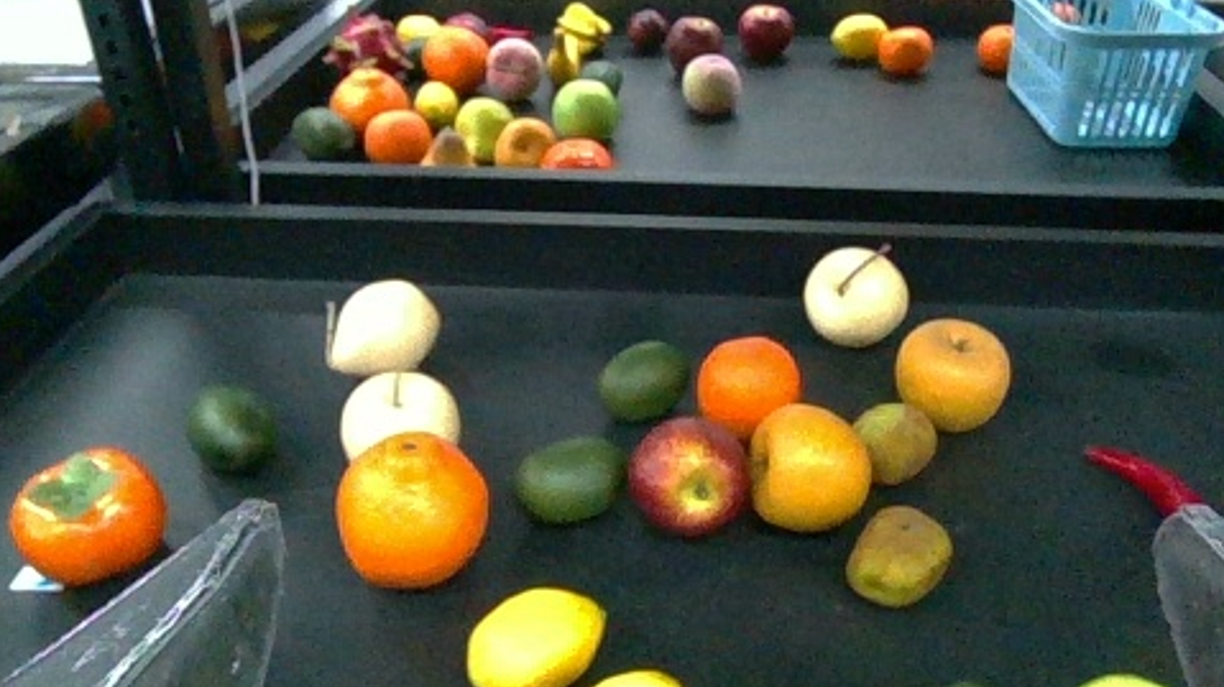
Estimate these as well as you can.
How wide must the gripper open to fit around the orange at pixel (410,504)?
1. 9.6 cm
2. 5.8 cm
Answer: 1
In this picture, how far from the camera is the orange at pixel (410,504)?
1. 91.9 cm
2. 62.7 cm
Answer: 2
